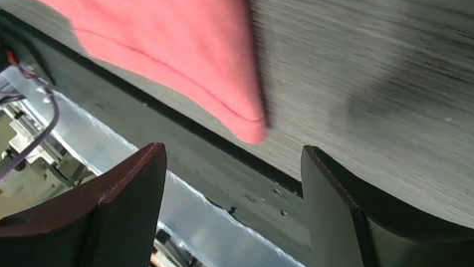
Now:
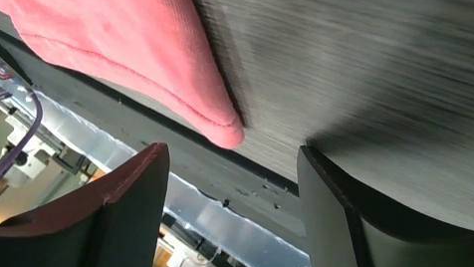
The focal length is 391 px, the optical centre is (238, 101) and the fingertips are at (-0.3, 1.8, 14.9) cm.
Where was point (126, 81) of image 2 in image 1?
[165, 78]
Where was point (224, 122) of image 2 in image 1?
[253, 117]
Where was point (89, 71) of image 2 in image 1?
[130, 67]
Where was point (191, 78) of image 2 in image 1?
[232, 73]
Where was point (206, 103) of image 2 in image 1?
[240, 98]
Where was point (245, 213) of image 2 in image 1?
[249, 222]
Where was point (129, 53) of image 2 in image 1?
[175, 50]
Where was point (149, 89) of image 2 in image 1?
[185, 86]
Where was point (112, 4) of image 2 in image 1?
[169, 5]
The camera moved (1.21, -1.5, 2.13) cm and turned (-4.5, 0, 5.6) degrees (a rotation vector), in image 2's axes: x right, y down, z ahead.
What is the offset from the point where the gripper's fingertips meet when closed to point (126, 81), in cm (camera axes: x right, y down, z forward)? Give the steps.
Same point in image 1: (165, 78)
Lens distortion: small
With the camera's turn undone = (165, 78) rotated by (4.5, 0, -5.6) degrees = (161, 54)
Disparity in x = 161 - 126 = 35 px
Pixels from centre = 161 - 238 = -77 px
Depth = (focal length * move right - pixels from centre * move ahead) / disparity = (391 * 1.21 - (-77) * 2.13) / 35 = (473.11 - (-164.01)) / 35 = 637.12 / 35 = 18.2 cm
Right of the camera = (x - centre x) * depth / focal length = (126 - 238) * 18.2 / 391 = -5.2 cm
Down from the camera = (y - centre y) * depth / focal length = (81 - 101) * 18.2 / 391 = -0.9 cm
Offset = (right, down, depth) - fingertips = (-5.2, -0.9, 18.2) - (-0.3, 1.8, 14.9) = (-4.9, -2.7, 3.3) cm
Would the fingertips close on that exact spot? no
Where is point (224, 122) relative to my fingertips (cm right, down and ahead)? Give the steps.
Same point in image 1: (253, 117)
Lens distortion: small
With the camera's turn undone = (253, 117) rotated by (4.5, 0, -5.6) degrees = (253, 85)
Disparity in y = 85 - 122 = -37 px
Pixels from centre = 85 - 101 = -16 px
Depth = (focal length * move down - pixels from centre * move ahead) / disparity = (391 * (-1.5) - (-16) * 2.13) / (-37) = (-586.5 - (-34.08)) / (-37) = -552.42 / (-37) = 14.9 cm
Right of the camera = (x - centre x) * depth / focal length = (224 - 238) * 14.9 / 391 = -0.5 cm
Down from the camera = (y - centre y) * depth / focal length = (122 - 101) * 14.9 / 391 = 0.8 cm
Offset = (right, down, depth) - fingertips = (-0.5, 0.8, 14.9) - (-0.3, 1.8, 14.9) = (-0.2, -1.0, 0.0) cm
Would the fingertips close on that exact spot? maybe
